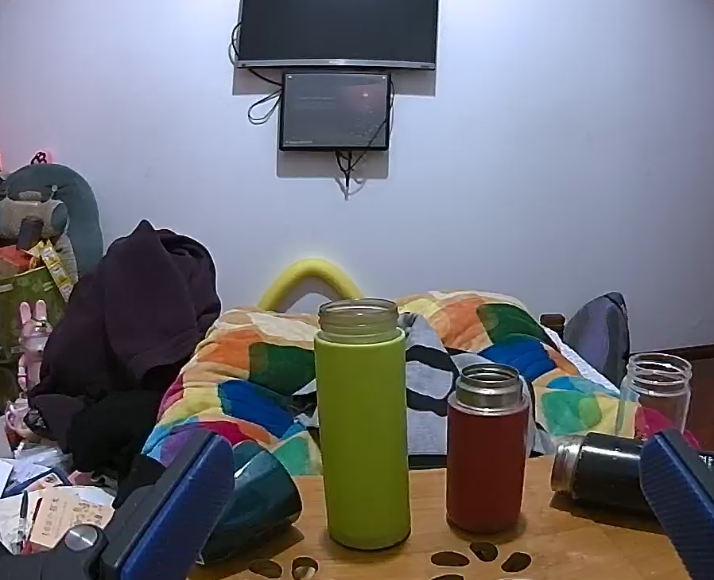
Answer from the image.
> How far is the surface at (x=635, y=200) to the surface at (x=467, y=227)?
32.1 inches
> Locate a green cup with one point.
(x=361, y=426)
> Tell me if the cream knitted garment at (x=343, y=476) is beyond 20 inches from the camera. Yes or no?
Not visible
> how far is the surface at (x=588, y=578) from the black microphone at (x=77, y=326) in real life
Not visible
